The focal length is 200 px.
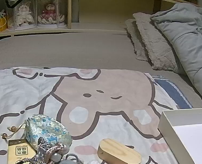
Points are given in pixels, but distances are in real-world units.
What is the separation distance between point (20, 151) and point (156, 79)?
0.571 metres

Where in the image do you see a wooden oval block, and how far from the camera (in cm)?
(118, 155), 36.0 cm

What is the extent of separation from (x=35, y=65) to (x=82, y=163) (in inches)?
20.17

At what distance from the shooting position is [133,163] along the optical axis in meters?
0.347

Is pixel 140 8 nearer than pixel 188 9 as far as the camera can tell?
No

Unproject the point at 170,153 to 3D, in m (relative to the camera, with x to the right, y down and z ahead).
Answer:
(0.159, 0.147, 0.404)

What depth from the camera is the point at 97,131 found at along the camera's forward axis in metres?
0.442

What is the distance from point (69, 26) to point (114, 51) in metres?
0.364

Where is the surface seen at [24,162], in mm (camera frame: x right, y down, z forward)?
(-128, 134, 301)

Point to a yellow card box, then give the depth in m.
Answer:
[19, 156], 0.311 m

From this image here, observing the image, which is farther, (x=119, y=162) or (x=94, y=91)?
(x=94, y=91)

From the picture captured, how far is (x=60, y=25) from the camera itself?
1204mm

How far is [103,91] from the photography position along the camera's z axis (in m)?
0.601

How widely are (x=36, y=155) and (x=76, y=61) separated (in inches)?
22.44

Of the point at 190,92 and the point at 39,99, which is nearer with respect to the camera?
the point at 39,99

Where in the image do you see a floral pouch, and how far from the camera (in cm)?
(48,131), 36.4 cm

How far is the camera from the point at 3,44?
0.964 meters

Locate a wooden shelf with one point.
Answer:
[14,29]

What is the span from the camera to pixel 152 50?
91.4 centimetres

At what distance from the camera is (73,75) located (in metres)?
0.667

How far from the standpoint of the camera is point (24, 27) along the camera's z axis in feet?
3.815
